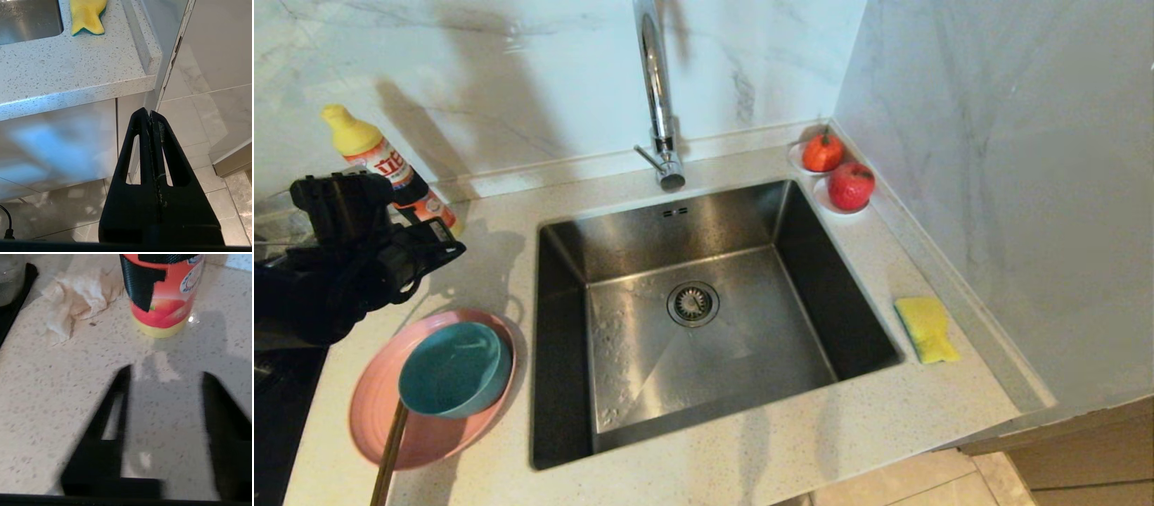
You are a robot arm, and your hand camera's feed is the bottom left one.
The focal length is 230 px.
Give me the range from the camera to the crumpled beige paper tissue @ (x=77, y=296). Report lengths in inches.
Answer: 8.3
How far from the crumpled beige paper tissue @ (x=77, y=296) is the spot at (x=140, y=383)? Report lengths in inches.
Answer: 3.8
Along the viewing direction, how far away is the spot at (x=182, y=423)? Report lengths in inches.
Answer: 7.0
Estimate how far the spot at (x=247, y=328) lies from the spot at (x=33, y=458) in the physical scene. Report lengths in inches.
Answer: 8.4
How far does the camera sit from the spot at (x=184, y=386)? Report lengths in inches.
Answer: 7.4
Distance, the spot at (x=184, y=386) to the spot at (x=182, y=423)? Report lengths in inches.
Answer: 1.2
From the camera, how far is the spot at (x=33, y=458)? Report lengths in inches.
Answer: 7.2
